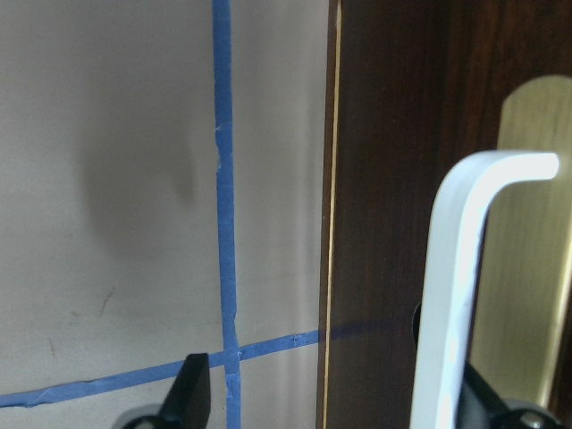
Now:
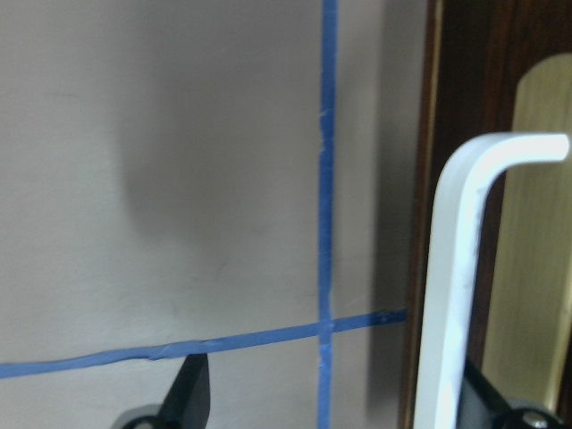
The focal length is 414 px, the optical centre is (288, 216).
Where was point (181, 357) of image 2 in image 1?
[65, 401]
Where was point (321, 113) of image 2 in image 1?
[216, 127]
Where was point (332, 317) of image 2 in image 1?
[238, 344]
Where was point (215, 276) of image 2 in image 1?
[101, 309]
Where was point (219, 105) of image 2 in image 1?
[95, 118]
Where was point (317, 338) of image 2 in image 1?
[223, 367]
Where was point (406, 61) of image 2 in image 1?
[308, 72]
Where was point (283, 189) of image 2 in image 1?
[177, 210]
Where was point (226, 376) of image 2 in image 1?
[120, 417]
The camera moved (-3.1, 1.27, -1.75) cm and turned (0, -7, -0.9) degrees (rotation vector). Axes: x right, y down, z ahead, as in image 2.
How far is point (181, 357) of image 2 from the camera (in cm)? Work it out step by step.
In image 1: (65, 401)
Lens distortion: small
Without the rotation = (65, 401) rotated by (0, 7, 0.9) degrees = (124, 388)
Shift in x = 124 - 181 = -57 px
Pixels from centre = 124 - 288 = -164 px
Depth = (focal length · move right - pixels from centre · move ahead) / shift = (414 · (-3.1) - (-164) · (-1.75)) / (-57) = (-1283.4 - 287) / (-57) = -1570.4 / (-57) = 27.6 cm
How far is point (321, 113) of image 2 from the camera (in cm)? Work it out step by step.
In image 1: (216, 127)
Lens distortion: small
Without the rotation = (216, 127) rotated by (0, 7, 0.9) degrees = (269, 127)
Shift in x = 269 - 321 = -52 px
Pixels from centre = 269 - 288 = -19 px
Depth = (focal length · move right - pixels from centre · move ahead) / shift = (414 · (-3.1) - (-19) · (-1.75)) / (-52) = (-1283.4 - 33.25) / (-52) = -1316.65 / (-52) = 25.3 cm
